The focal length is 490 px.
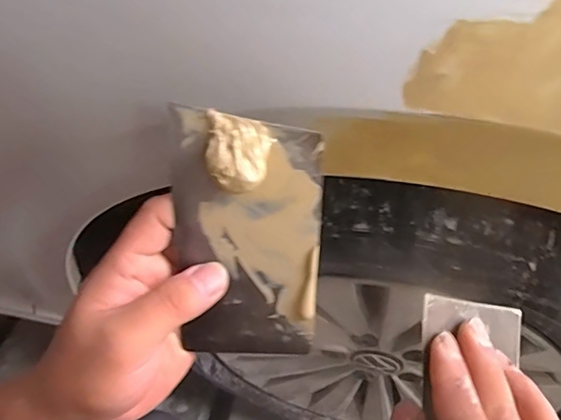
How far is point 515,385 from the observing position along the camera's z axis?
237 mm

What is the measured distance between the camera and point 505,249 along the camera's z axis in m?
0.366

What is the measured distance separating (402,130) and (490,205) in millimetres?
144

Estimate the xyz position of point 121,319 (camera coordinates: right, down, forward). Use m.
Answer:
(-0.074, 0.051, 0.232)

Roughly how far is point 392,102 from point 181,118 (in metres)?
0.109

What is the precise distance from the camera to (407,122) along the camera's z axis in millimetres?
263

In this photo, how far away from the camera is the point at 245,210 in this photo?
9.72 inches

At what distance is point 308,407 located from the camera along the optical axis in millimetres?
754

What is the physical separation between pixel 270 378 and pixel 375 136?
0.527 metres

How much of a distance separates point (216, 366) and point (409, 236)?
429mm

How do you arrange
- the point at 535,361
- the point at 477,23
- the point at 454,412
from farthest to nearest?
the point at 535,361 → the point at 477,23 → the point at 454,412

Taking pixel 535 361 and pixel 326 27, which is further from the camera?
pixel 535 361

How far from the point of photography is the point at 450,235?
1.217 ft

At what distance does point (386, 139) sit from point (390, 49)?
5.0cm

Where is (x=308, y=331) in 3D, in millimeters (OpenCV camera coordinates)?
(16, 68, 272)

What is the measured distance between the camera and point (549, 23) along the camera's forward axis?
226mm

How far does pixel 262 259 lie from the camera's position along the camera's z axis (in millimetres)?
257

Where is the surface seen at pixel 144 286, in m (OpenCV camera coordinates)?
(-0.068, 0.038, 0.249)

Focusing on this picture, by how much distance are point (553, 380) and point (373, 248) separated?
0.922 feet

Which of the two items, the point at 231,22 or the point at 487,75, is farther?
the point at 231,22

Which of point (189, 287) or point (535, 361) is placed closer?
point (189, 287)

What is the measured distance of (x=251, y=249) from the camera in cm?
25.5

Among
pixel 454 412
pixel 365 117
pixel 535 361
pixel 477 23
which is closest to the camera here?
pixel 454 412
